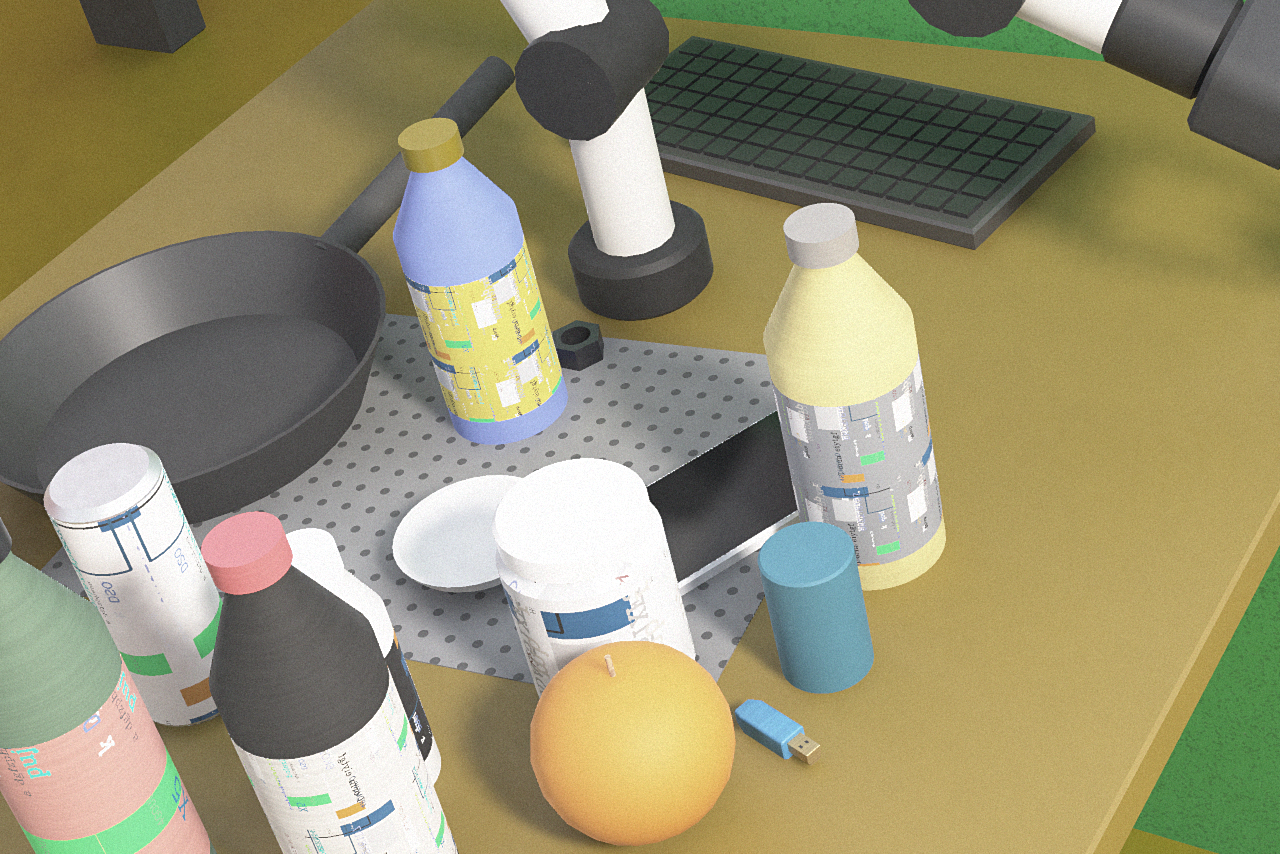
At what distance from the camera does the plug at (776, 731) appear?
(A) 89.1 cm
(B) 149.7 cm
(A) 89.1 cm

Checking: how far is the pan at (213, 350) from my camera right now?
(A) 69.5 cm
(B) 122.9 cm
(B) 122.9 cm

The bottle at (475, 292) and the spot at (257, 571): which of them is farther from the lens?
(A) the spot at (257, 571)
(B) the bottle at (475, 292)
(B) the bottle at (475, 292)

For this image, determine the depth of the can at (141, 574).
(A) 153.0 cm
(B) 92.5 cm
(B) 92.5 cm

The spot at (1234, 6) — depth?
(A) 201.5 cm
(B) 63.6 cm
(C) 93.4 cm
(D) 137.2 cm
(C) 93.4 cm

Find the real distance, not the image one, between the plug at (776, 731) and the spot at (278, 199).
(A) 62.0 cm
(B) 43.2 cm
(A) 62.0 cm

